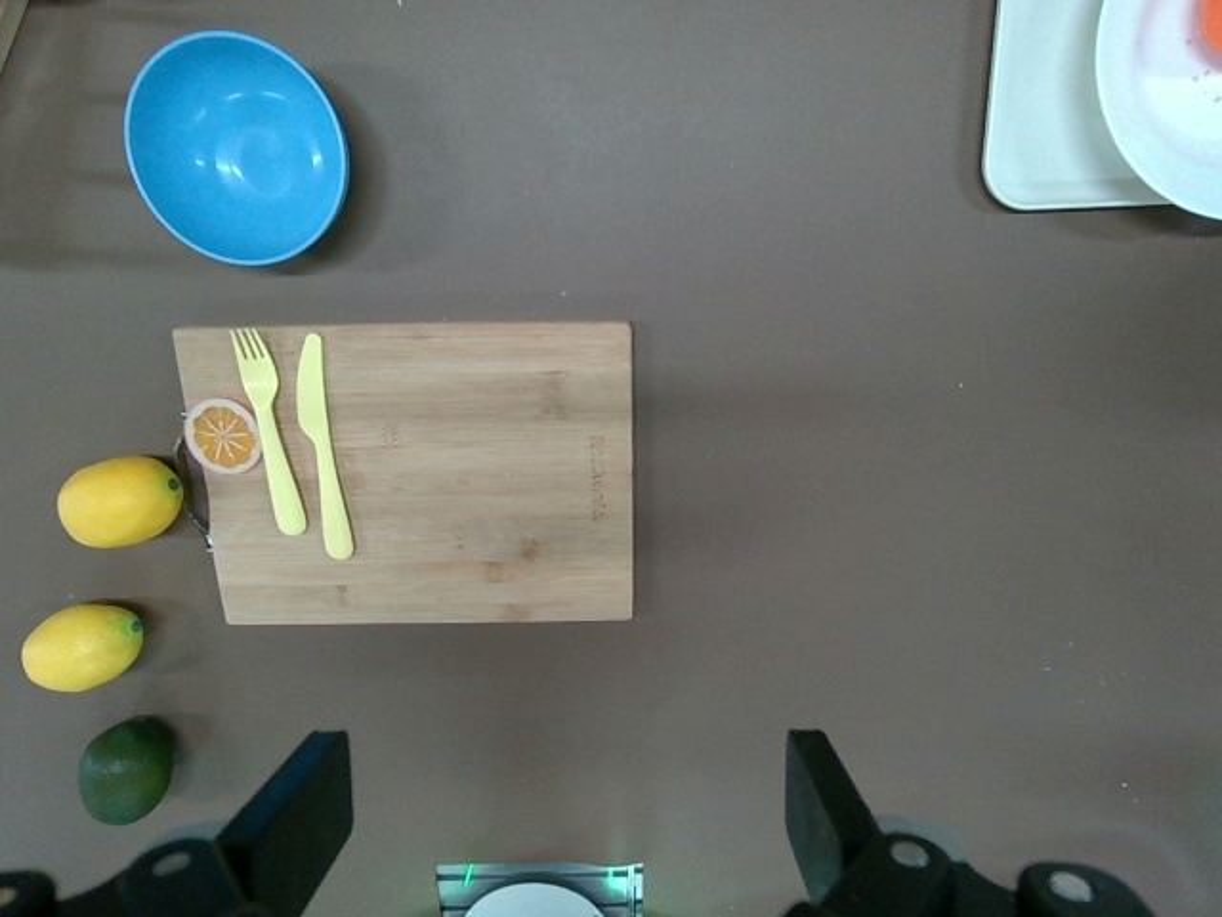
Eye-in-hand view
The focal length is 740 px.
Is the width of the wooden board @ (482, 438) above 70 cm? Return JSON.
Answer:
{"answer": false}
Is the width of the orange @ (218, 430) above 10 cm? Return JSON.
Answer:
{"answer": false}
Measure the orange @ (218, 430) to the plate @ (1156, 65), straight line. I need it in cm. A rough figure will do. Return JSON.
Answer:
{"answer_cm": 70}
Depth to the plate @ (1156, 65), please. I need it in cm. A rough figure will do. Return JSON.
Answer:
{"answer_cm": 50}
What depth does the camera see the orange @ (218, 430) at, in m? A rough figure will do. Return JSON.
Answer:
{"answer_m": 0.54}
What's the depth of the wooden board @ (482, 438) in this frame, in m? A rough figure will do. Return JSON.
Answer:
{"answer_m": 0.55}
